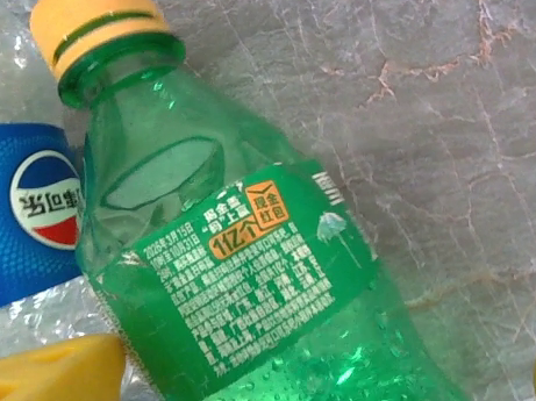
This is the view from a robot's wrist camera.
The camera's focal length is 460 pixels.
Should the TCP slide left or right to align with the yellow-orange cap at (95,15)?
left

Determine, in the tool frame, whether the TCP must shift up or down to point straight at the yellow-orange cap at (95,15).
up

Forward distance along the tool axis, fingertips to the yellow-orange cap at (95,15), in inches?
1.6 inches

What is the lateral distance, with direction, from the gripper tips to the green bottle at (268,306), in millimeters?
left by 12 millimeters

